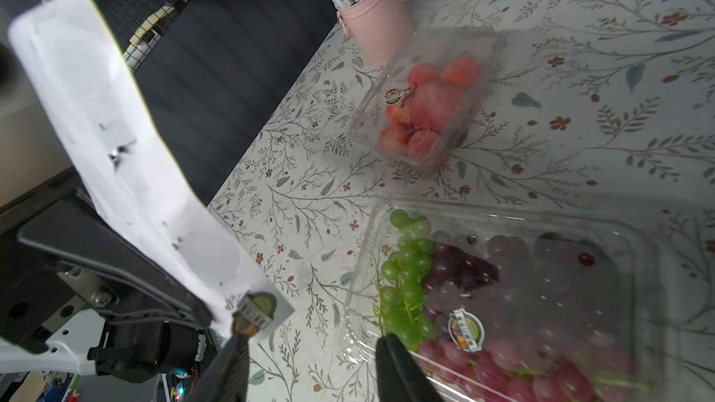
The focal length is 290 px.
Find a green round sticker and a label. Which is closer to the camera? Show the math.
Green round sticker: pixel (257, 310), depth ≈ 10.7 cm
Label: pixel (465, 329), depth ≈ 19.1 cm
Comparison: 10.7 < 19.1
Closer: green round sticker
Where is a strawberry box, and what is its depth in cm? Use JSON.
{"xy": [429, 98], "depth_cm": 32.7}
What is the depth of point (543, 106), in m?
0.316
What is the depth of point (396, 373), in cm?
7.9
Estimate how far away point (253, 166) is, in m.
0.618
